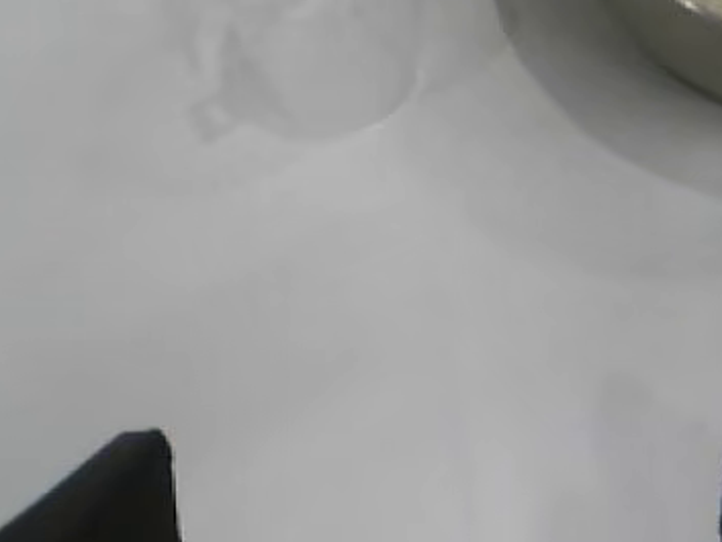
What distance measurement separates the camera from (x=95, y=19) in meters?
0.387

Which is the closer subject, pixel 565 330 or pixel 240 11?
pixel 565 330

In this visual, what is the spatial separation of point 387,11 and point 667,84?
0.340ft

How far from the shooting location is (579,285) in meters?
0.341

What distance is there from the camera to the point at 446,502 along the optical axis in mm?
318

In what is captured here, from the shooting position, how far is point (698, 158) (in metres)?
0.354

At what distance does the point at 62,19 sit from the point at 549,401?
219mm

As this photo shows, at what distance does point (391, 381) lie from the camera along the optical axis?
333 mm

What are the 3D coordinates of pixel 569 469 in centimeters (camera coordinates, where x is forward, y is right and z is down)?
(32.0, 6.4, 6.1)

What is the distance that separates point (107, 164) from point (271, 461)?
11.7 centimetres

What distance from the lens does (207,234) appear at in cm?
35.5

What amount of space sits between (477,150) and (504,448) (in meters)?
0.103

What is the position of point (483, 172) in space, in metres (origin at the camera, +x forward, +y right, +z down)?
(0.357, 0.042, -0.033)

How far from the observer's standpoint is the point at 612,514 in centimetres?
31.4

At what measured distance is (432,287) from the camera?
1.127 feet

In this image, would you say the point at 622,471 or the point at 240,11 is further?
the point at 240,11

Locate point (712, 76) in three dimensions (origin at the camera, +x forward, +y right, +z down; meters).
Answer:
(0.317, 0.108, -0.060)

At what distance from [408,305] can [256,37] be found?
115mm

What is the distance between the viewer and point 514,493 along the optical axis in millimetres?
318

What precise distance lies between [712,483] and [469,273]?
101mm
